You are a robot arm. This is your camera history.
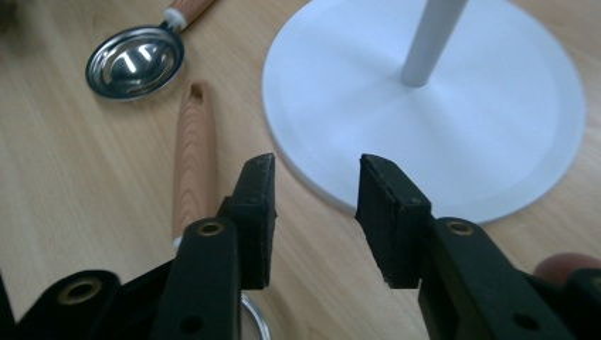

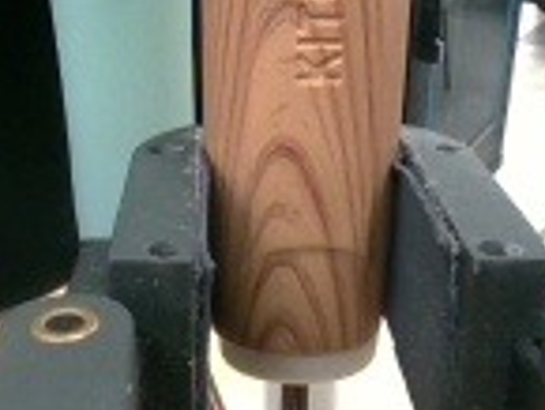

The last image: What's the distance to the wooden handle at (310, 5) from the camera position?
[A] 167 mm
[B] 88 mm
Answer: [B]
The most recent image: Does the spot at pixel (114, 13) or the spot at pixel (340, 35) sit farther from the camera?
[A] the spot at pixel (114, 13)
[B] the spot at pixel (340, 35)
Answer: [A]
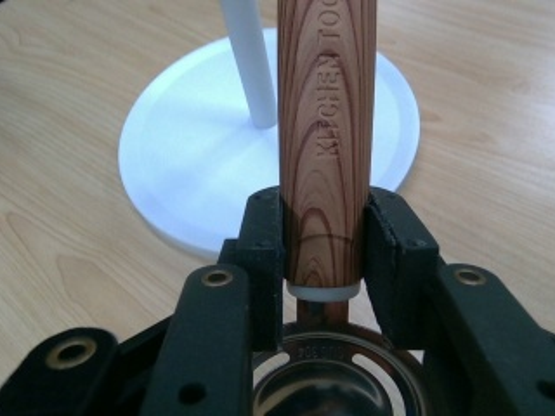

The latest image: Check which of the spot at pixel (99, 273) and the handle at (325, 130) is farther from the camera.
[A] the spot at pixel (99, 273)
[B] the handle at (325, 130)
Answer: [A]
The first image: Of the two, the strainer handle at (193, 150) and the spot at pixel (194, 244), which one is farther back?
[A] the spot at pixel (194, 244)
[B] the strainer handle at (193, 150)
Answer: [B]
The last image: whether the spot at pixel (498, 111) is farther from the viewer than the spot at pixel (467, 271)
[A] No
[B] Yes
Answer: [B]
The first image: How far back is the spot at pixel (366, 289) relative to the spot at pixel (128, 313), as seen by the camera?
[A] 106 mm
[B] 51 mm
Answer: [A]
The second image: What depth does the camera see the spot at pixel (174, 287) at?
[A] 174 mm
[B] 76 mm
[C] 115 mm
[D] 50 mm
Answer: [B]
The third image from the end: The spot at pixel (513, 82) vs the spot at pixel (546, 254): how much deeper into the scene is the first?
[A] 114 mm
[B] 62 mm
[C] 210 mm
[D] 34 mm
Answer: [D]
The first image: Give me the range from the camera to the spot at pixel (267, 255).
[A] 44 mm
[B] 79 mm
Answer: [B]
